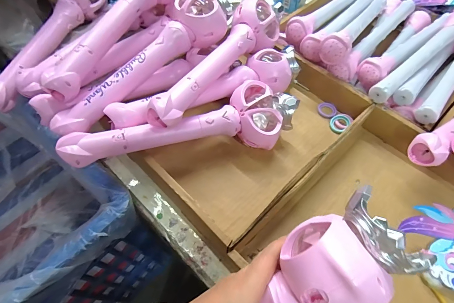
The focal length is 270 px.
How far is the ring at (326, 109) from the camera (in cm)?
54.1
